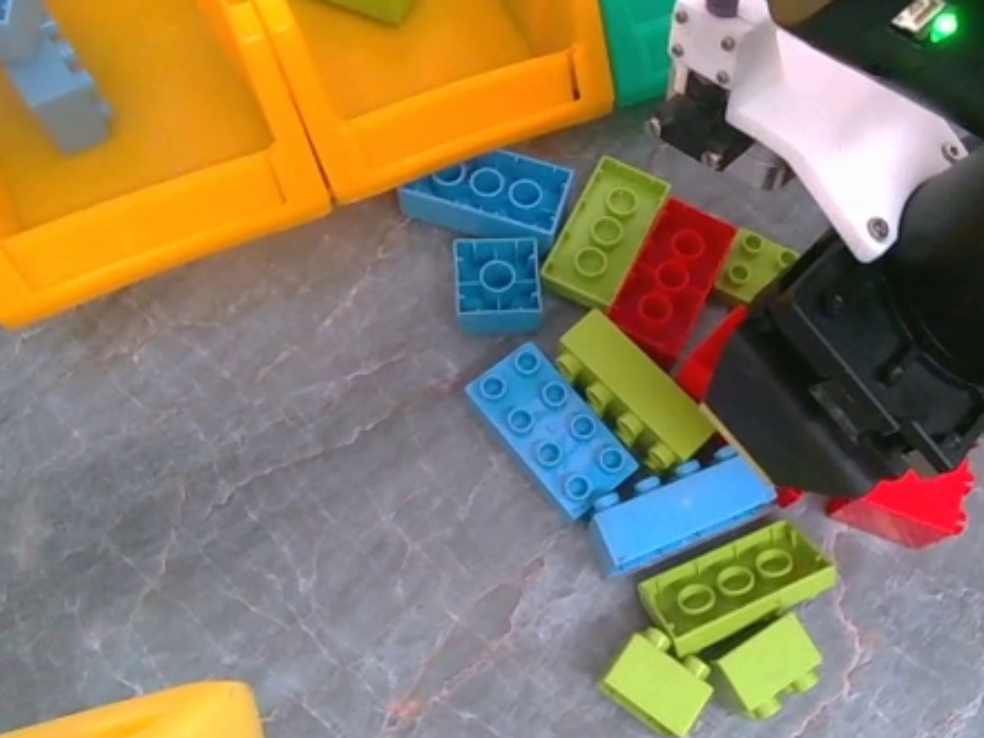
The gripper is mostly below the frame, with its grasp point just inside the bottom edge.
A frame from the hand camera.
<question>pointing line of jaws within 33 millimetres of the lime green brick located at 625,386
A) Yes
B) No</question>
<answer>B)</answer>
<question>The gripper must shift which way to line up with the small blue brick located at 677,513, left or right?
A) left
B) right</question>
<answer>B)</answer>
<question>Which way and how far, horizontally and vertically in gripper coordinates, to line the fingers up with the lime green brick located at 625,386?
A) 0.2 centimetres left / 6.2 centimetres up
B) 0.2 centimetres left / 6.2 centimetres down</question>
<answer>B)</answer>
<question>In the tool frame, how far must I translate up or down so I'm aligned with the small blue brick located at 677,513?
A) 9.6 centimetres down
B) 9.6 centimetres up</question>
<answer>A)</answer>
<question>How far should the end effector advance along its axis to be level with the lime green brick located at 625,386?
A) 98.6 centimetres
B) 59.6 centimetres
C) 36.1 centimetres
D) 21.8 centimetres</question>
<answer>D)</answer>
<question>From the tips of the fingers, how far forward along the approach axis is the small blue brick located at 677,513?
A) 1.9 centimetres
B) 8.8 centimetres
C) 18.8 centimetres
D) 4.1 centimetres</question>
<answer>C)</answer>
